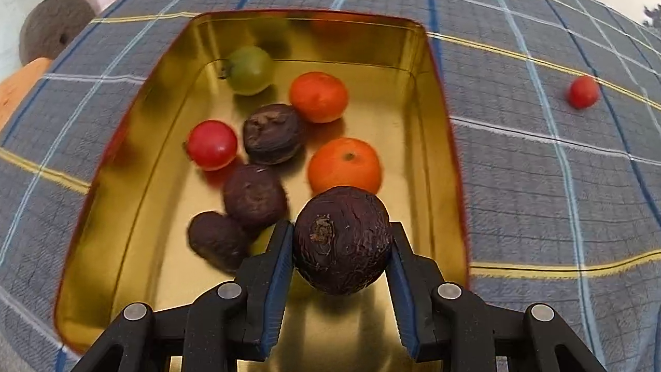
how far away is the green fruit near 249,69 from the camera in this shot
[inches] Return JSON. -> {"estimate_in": 8.1}
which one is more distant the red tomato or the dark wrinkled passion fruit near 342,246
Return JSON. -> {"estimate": "red tomato"}
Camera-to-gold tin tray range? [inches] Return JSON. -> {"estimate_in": 4.7}
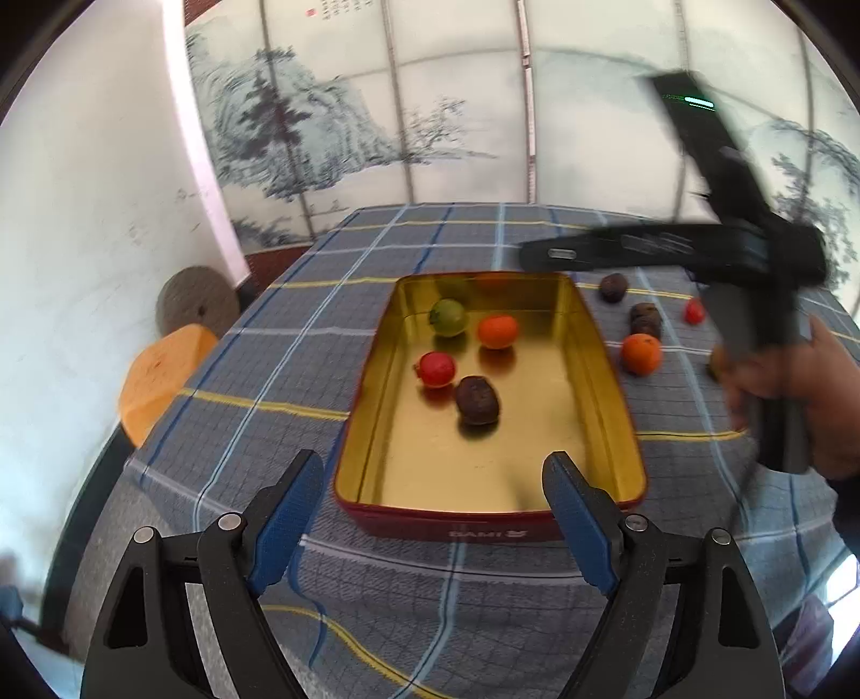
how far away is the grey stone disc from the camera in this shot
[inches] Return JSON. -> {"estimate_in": 49.4}
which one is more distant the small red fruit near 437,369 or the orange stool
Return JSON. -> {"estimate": "orange stool"}
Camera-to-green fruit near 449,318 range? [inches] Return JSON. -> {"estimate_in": 11.8}
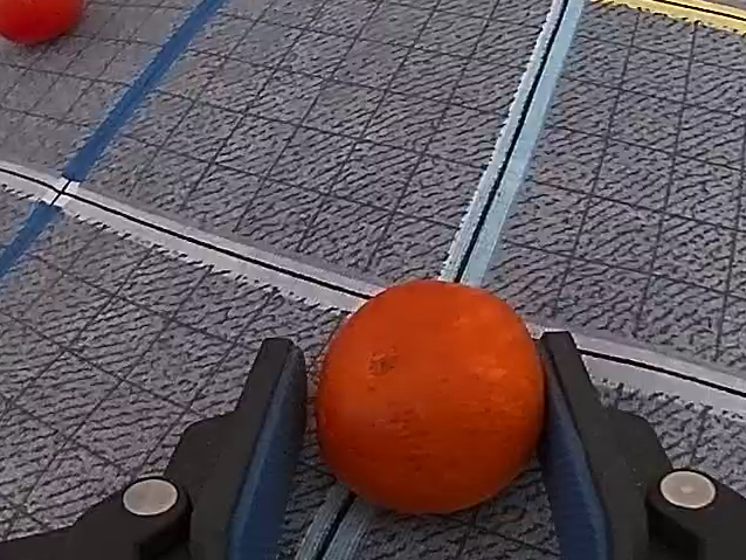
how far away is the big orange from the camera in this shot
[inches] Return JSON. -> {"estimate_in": 3.7}
